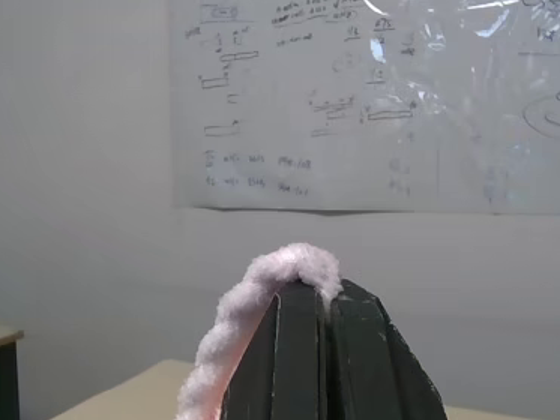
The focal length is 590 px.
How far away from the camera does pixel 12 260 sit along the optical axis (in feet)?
5.543

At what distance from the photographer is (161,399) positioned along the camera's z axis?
2.968ft

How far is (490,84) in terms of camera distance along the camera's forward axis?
1.167 metres

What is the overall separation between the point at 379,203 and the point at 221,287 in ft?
1.433

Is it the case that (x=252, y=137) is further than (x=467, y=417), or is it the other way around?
(x=252, y=137)

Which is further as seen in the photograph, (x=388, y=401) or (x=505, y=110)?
(x=505, y=110)

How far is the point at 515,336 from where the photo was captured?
3.852 ft

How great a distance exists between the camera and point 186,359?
148.6 centimetres

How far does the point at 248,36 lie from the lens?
134.6 centimetres

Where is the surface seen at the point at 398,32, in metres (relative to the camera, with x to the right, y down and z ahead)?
(0.239, -0.360, 1.227)

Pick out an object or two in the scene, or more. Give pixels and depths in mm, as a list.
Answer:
- whiteboard (461, 38): 1183 mm

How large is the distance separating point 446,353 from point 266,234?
470mm

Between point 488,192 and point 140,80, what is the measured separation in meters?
0.856

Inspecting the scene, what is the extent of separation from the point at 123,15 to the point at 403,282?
0.929m

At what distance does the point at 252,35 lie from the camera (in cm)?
134.3

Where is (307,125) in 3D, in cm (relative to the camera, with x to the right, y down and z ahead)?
(5.8, -18.4, 130.9)

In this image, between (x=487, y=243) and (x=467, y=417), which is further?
(x=487, y=243)

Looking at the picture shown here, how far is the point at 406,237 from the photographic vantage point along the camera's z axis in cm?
124.5
